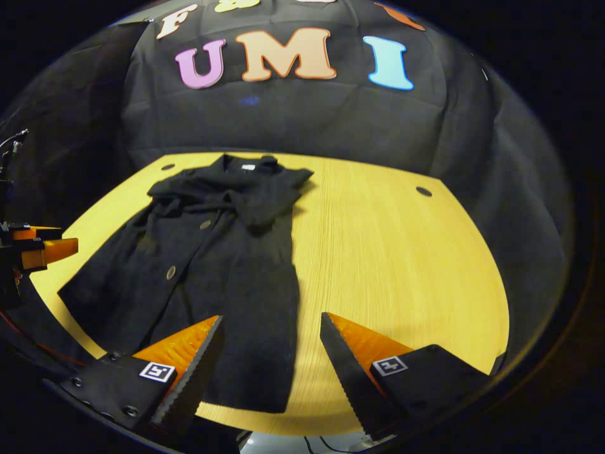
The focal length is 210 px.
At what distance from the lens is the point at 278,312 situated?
0.205m

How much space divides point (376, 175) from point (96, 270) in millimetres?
733

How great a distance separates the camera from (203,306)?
0.196m

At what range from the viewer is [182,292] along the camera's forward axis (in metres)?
0.204

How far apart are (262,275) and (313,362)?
5.18 inches

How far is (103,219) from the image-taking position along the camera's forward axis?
301 mm

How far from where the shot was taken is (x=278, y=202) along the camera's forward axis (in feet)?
1.157

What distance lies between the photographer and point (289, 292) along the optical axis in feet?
0.751

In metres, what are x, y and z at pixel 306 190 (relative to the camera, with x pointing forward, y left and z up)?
(0.452, -0.010, 0.091)

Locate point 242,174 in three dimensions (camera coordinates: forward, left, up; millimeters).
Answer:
(384, 112, 119)

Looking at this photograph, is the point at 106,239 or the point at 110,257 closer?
the point at 110,257

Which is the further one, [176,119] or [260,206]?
[176,119]

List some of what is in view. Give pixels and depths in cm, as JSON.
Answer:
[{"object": "garment", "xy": [218, 252], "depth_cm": 26.6}]

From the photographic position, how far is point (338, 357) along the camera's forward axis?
97mm

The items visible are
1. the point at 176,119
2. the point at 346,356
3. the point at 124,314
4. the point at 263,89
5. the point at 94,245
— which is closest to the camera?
the point at 346,356

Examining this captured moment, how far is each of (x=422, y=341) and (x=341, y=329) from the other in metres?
0.168

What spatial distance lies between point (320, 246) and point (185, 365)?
0.257m

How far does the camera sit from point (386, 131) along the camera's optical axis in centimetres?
65.6
